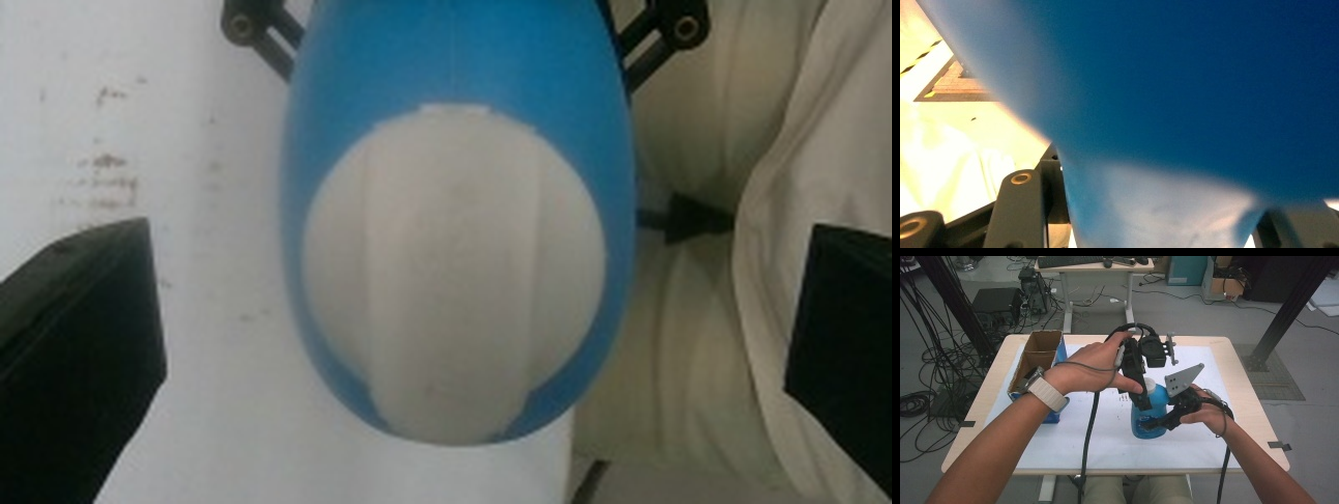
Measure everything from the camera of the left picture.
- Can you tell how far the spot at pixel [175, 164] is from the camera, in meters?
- 0.355 meters
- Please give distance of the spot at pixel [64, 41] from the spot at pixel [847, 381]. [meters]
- 0.374 meters
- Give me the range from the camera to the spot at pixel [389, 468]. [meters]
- 0.369 meters
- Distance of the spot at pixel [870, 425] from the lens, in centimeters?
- 8.7 centimeters
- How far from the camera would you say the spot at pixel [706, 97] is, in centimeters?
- 48.8 centimeters
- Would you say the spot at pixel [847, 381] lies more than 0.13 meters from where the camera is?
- No
